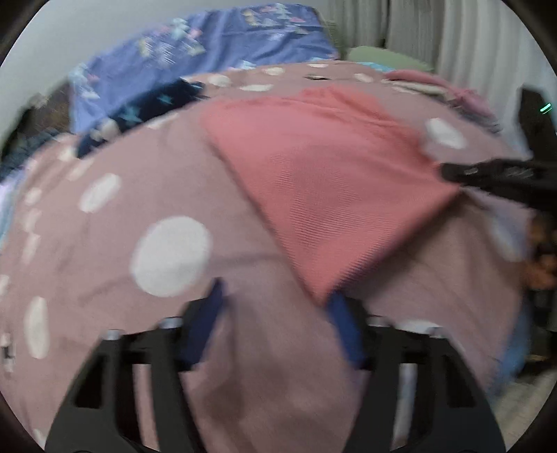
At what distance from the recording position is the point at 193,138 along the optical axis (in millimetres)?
239

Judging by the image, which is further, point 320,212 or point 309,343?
point 320,212

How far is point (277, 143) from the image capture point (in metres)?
0.162

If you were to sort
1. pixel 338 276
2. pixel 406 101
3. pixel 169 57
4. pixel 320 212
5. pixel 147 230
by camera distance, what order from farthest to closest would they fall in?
1. pixel 169 57
2. pixel 406 101
3. pixel 147 230
4. pixel 320 212
5. pixel 338 276

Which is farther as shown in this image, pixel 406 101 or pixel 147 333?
pixel 406 101

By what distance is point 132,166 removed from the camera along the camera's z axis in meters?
0.214

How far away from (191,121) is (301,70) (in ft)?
1.867

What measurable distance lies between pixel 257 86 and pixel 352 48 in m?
1.312

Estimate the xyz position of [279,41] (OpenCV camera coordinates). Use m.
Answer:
(0.019, -0.983, 0.835)

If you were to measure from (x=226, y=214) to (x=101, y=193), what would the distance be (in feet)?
0.564

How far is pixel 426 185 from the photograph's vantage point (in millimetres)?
145

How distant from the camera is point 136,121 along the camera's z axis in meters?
0.360

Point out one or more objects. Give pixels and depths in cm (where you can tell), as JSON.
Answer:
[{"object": "dotted bedspread", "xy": [167, 251], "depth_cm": 14.3}, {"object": "pink garment", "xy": [324, 174]}]

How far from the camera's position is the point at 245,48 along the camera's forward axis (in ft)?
2.663

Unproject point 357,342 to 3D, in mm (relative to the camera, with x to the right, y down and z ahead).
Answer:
(30, 43, 67)

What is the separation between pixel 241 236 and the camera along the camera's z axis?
0.148m

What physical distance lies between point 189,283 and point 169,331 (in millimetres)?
63

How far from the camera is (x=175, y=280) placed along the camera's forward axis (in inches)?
5.18
